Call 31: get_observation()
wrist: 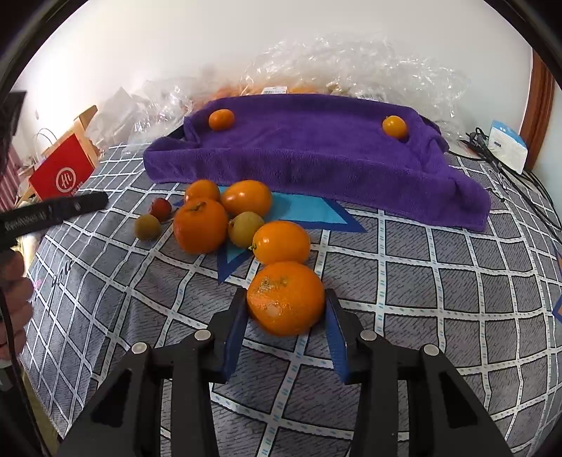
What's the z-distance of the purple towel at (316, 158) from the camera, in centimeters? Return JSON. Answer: {"value_cm": 15.9}
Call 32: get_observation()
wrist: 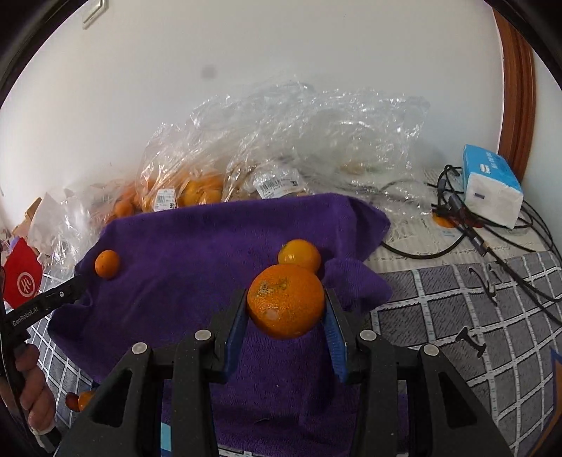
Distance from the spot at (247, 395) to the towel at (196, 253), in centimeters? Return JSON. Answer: {"value_cm": 15.7}
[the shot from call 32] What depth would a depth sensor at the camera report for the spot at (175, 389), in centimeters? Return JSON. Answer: {"value_cm": 4.7}
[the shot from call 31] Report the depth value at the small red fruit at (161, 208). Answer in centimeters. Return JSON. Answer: {"value_cm": 17.2}
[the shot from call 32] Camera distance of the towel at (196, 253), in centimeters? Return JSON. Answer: {"value_cm": 22.3}
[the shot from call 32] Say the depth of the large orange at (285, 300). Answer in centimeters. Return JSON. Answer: {"value_cm": 9.8}
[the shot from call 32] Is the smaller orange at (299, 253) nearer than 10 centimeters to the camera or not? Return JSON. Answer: {"value": false}
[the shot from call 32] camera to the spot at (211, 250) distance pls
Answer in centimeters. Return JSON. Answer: {"value_cm": 22.2}
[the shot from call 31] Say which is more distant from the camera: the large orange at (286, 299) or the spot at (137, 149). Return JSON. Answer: {"value": "spot at (137, 149)"}
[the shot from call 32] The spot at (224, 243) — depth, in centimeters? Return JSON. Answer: {"value_cm": 22.6}
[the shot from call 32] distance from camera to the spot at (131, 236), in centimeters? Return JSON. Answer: {"value_cm": 25.0}
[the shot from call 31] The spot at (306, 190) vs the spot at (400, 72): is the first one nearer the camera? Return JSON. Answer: {"value": true}
